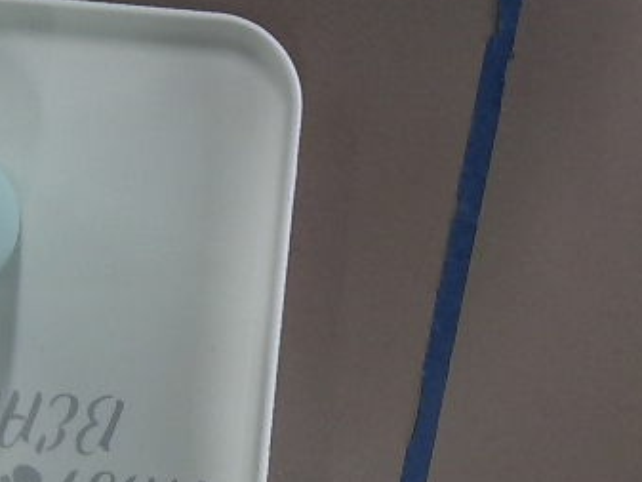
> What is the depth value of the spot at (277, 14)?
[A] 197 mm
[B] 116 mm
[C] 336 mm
[C]
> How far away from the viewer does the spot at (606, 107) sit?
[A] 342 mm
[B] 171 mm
[A]
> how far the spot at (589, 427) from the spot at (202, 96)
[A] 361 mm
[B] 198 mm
[B]
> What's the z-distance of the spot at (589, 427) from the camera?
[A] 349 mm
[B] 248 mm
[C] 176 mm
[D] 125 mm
[A]
